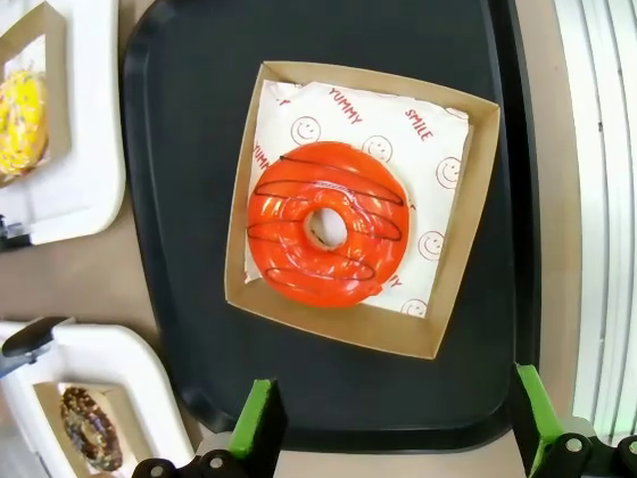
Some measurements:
Operator: Where the black tray at (199, 44) currently is, that's where the donut at (321, 175) should go; what's the move in the camera's left/right, up/down and forward/back directions? A rough figure will do.
Robot: left: 90 millimeters, then up: 103 millimeters, then forward: 30 millimeters
Operator: Is the donut narrow enough to fit between fingers that open to 64 millimeters?
Robot: no
